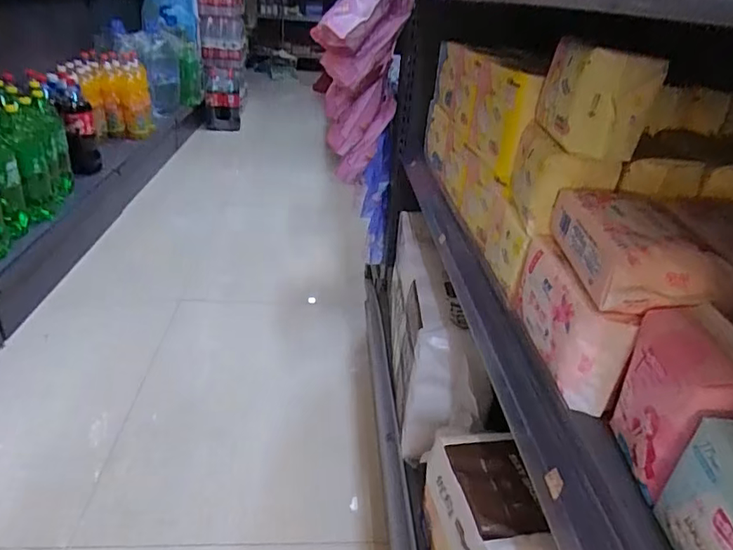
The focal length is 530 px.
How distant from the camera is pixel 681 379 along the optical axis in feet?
1.09

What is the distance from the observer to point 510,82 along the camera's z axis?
59.9cm

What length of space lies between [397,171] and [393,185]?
0.06 metres

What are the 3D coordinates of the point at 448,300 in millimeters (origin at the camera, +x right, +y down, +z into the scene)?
(135, 42, 873)

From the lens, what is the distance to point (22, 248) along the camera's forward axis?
1.59 metres

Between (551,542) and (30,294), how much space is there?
1561 mm

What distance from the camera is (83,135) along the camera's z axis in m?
2.18

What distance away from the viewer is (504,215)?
2.086ft

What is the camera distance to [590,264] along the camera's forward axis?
418 millimetres

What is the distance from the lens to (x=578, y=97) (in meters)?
0.47

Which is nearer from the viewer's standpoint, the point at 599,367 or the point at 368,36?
the point at 599,367

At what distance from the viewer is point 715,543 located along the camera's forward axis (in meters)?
0.28

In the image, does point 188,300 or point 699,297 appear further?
point 188,300

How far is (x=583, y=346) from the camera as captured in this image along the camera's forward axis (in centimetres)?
41.9

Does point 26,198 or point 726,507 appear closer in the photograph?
point 726,507

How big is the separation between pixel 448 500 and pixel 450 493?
0.035 feet

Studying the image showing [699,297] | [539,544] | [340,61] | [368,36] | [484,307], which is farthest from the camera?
[340,61]

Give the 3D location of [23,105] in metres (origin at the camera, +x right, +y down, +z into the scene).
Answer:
(-1.165, -0.576, 1.805)

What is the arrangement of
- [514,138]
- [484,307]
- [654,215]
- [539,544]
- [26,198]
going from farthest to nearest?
[26,198] > [484,307] > [514,138] > [539,544] > [654,215]

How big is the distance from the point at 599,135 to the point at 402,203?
33.88 inches

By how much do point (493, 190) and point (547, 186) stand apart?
156 mm

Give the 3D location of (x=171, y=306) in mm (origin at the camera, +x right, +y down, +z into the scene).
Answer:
(-650, 104, 1772)

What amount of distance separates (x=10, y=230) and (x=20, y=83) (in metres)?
0.92
